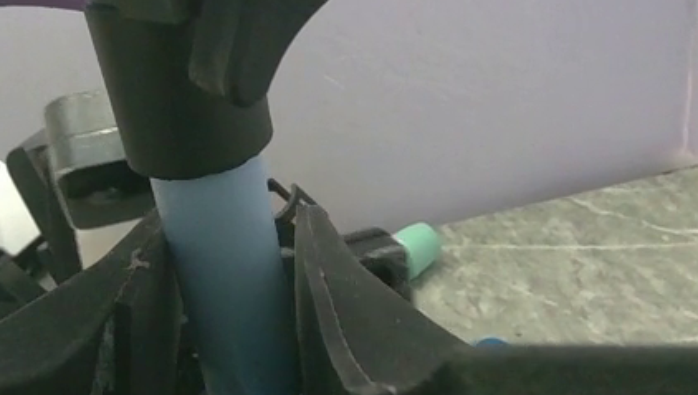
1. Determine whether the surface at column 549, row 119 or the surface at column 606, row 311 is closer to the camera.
the surface at column 606, row 311
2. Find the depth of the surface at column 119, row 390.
~8 cm
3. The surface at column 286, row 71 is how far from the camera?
~72 cm
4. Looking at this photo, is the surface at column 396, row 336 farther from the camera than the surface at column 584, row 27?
nope
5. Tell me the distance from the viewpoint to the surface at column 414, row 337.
~8 cm
